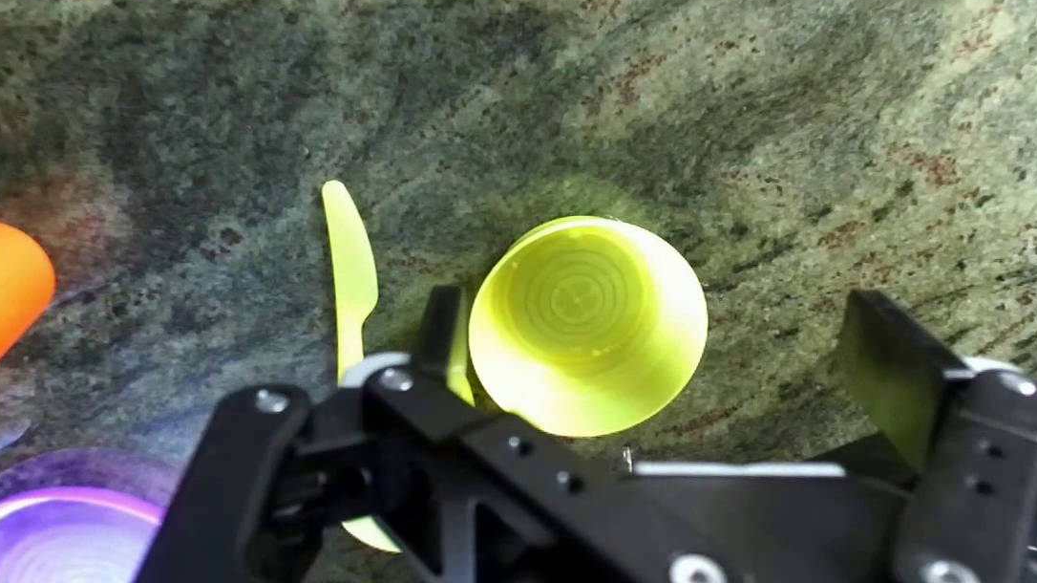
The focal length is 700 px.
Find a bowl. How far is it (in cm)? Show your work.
Pixel: (588, 324)
Endpoints: (488, 273), (689, 380)
Size in pixels = sqrt((689 - 488)^2 + (380 - 273)^2) = 228 px
True size ≈ 12.1 cm
Distance from the camera = focal length * true size / size in pixels = 700 * 12.1 / 228 = 37.1 cm
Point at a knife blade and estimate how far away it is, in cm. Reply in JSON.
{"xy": [349, 269], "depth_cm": 37.8}
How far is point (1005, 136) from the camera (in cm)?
38.1
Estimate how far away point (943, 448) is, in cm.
9.1
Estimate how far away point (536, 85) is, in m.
0.36
